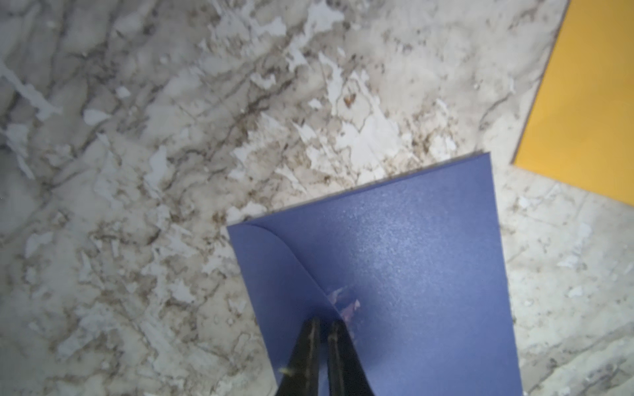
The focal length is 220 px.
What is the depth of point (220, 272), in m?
0.09
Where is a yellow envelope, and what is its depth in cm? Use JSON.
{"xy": [578, 139], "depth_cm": 8.9}
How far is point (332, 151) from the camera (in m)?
0.09
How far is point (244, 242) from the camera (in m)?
0.09
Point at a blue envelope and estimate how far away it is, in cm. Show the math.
Pixel: (384, 256)
Endpoints: (254, 309), (505, 274)
Size in the image = sqrt((505 - 254)**2 + (309 - 274)**2) = 253 px
Real size ~ 10.8 cm
Depth = focal length * real size / size in the image = 220 * 10.8 / 253 = 9.4 cm
